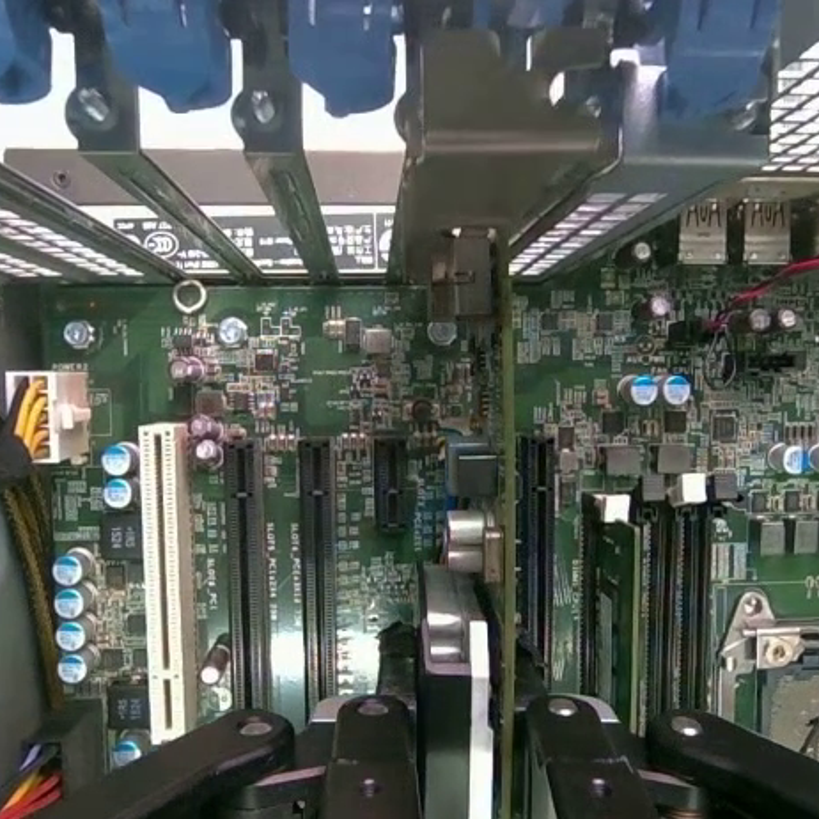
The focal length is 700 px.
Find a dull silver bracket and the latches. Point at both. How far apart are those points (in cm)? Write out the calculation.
Dull silver bracket: at (479, 142), depth ≈ 8.9 cm
Latches: at (149, 46), depth ≈ 7.3 cm
Offset across the image ≈ 3.7 cm
Depth offset = 8.9 − 7.3 = 1.6 cm
Straight-line distance = √(offset across the image² + depth offset²) = √(3.7² + 1.6²) = 4.0 cm
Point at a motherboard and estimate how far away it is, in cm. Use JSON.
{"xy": [612, 357], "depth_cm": 20.0}
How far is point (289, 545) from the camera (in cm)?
19.8
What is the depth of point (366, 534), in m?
0.199
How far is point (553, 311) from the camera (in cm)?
19.8
